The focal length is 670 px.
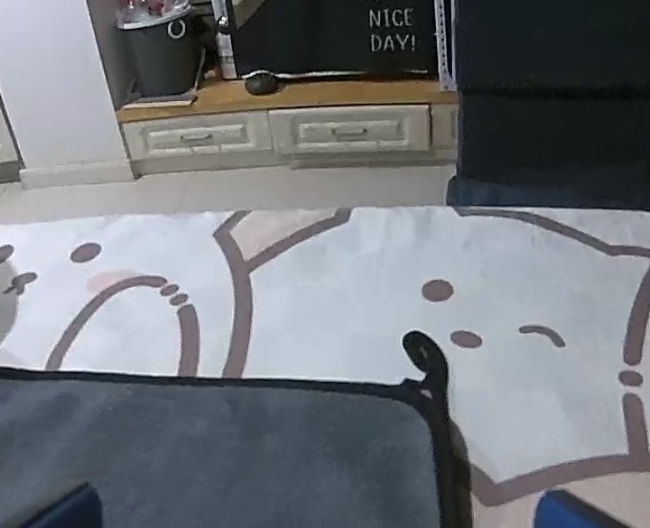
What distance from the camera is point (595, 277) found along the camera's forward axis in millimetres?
394

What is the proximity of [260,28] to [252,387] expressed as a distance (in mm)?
1759

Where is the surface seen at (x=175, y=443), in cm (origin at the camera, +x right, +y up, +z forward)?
(-7.3, -8.7, 31.4)

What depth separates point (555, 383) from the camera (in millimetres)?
329

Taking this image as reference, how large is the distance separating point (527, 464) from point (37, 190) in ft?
7.349

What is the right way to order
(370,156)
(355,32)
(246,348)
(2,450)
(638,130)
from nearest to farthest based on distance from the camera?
(2,450) → (246,348) → (638,130) → (355,32) → (370,156)

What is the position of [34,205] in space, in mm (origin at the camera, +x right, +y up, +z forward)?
(-980, 216, 2129)

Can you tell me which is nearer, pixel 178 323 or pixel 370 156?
pixel 178 323

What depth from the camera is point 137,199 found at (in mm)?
2048

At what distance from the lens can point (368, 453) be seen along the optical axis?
297mm

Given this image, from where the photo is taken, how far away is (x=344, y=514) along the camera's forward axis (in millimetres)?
269

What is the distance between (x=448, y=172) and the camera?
194.6 cm

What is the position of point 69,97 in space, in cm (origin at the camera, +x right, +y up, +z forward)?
(-81.6, 55.4, 201.9)

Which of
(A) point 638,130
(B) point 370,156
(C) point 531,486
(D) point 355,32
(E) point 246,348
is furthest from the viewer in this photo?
(B) point 370,156

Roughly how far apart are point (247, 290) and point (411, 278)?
0.332ft

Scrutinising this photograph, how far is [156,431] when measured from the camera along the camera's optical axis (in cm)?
32.1

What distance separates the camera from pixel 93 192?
2.125 meters

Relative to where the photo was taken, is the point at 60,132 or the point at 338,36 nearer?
the point at 338,36

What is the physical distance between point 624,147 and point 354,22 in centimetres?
105.2

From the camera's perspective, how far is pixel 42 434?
32.3 cm

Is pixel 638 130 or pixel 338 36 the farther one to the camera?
pixel 338 36

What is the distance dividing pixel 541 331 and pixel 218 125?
1.785 meters

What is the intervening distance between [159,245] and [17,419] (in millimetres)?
175
